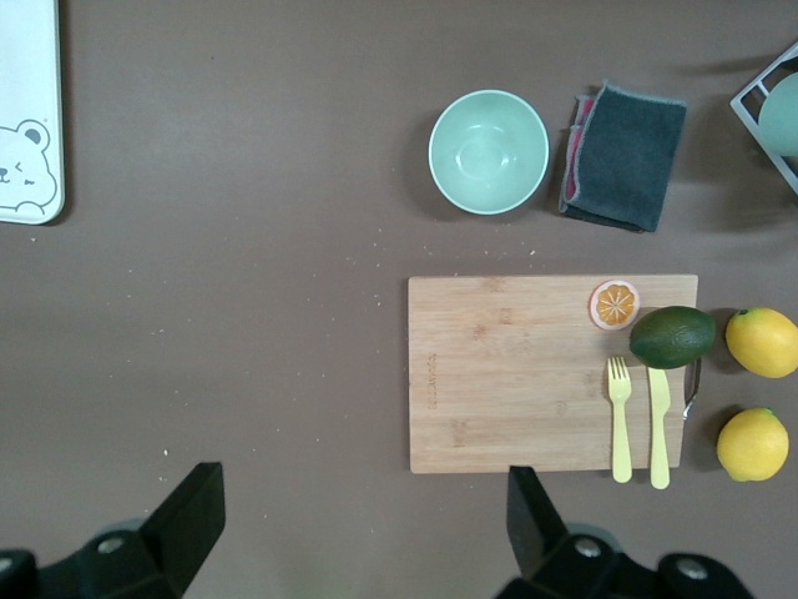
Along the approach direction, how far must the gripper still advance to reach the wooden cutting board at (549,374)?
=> Roughly 38.8cm
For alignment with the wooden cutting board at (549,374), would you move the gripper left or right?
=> Right
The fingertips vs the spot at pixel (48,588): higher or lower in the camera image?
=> Higher
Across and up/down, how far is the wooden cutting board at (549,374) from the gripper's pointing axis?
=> Right: 18.5cm / down: 7.1cm
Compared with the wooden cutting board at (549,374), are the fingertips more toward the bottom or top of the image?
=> Bottom
